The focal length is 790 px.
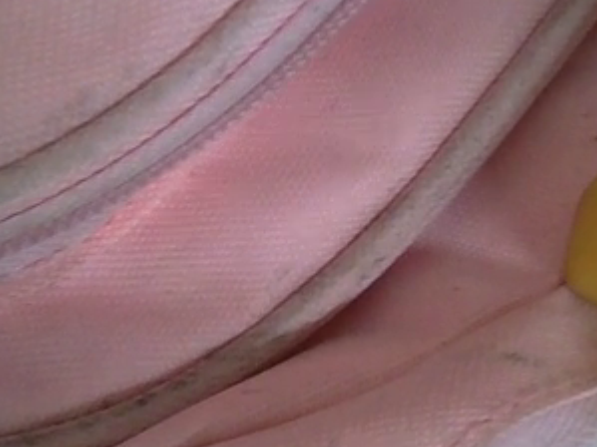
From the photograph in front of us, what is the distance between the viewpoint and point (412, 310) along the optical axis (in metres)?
0.09

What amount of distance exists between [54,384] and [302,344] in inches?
1.09

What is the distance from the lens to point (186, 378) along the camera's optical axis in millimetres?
89

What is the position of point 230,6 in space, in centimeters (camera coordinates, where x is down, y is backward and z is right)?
(-2.1, -8.0, -0.6)

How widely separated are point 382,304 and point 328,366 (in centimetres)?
1.0

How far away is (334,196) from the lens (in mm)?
88

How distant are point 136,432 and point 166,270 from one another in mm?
19

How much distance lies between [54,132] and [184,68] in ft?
0.05

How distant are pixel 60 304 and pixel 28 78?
0.076ft

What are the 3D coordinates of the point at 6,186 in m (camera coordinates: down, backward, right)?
(-0.003, -0.081, -0.028)

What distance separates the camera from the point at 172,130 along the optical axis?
0.274ft

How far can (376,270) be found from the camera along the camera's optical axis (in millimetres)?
89

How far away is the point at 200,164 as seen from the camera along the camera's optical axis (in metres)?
0.09

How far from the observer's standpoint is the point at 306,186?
3.46 inches

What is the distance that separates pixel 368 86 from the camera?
0.289 ft

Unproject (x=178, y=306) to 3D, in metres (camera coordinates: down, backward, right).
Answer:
(0.009, -0.088, -0.013)

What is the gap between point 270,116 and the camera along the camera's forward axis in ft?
0.29
